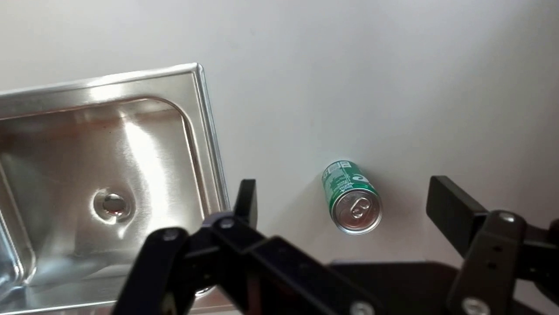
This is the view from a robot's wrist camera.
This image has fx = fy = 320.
Where along the depth axis is the can, counting from the camera? Measure in inches. Format: JSON
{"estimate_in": 13.4}

